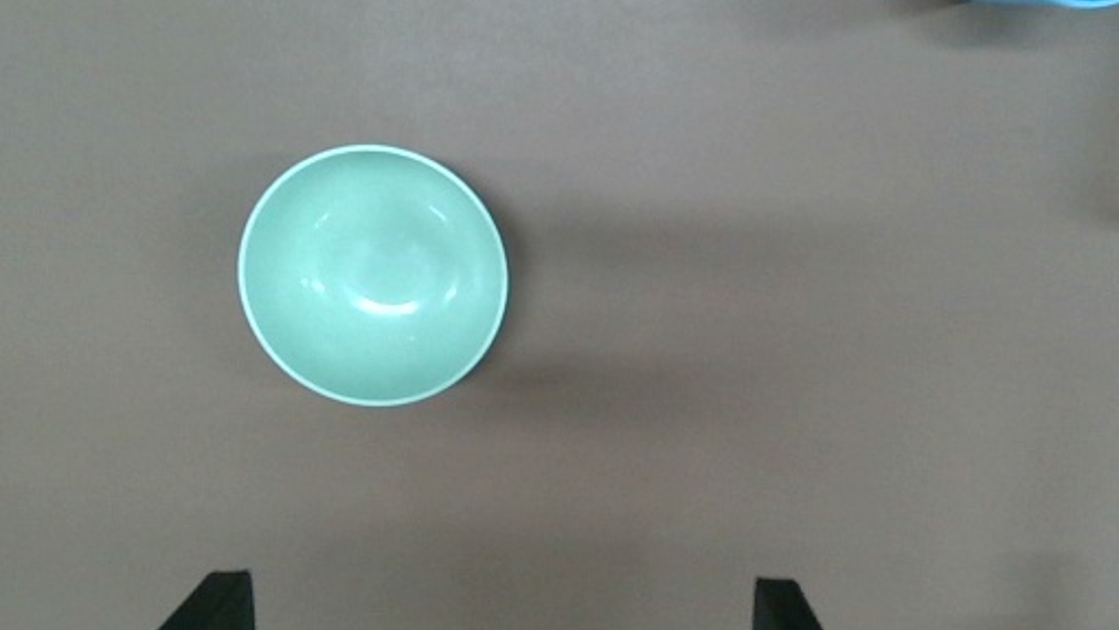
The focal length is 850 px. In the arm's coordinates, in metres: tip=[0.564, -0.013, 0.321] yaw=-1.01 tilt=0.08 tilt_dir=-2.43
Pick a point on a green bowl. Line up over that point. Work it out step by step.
Green bowl: pixel (374, 266)
Going straight down, the gripper lands at: (534, 278)
Gap right in the picture ~ -0.089 m
Gap up in the picture ~ 0.010 m
Picture right, in the arm's axes = (cos(yaw), sin(yaw)) = (cos(-1.01), sin(-1.01)) = (0.532, -0.847)
Picture up, in the arm's axes = (-sin(yaw), cos(yaw)) = (0.847, 0.532)
Move = gap right * picture right + gap up * picture up = -0.089 * (0.532, -0.847) + 0.010 * (0.847, 0.532) = (-0.039, 0.081) m
New position = tip + move = (0.564, -0.013) + (-0.039, 0.081) = (0.525, 0.068) m
Length of the move = sqrt((-0.039)**2 + 0.081**2) = 0.090 m
Lined up already (within 0.02 m)? 0.090 >= 0.02, so no
